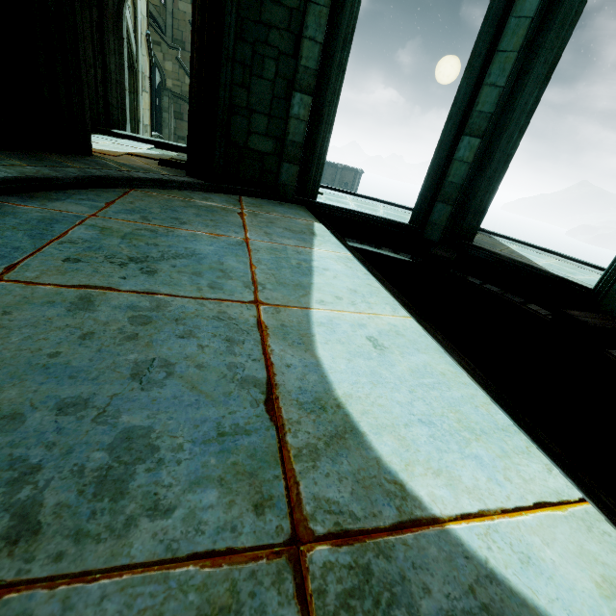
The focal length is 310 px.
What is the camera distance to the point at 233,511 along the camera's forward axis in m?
1.04

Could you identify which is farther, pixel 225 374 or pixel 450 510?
pixel 225 374

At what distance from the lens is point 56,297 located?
186 centimetres

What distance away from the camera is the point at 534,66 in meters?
5.09

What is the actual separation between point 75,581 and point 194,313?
142 centimetres

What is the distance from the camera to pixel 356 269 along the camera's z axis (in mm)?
3641

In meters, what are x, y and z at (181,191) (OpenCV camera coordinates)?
(-2.16, -1.99, 5.25)

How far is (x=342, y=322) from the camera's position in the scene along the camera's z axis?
2387 millimetres

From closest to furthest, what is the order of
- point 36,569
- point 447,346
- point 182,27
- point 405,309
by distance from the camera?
point 36,569, point 447,346, point 405,309, point 182,27

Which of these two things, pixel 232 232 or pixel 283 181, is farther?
pixel 283 181

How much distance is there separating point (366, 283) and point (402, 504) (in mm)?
2337

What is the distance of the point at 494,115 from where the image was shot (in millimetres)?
5453

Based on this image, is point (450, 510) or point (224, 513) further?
point (450, 510)

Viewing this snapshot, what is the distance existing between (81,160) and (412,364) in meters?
6.38

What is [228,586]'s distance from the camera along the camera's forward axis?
2.85 ft

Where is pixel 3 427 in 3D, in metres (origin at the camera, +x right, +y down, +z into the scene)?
(-1.10, 0.43, 1.12)

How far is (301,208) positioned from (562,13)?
16.6 ft

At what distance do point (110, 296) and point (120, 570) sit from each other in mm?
1593

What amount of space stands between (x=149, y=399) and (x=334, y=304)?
1.64 metres

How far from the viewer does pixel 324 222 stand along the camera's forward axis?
6438 mm

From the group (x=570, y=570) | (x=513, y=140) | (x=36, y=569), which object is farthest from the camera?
(x=513, y=140)

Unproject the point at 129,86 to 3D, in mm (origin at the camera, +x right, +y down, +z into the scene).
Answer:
(-7228, -8981, 12469)

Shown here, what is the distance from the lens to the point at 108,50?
9.18m
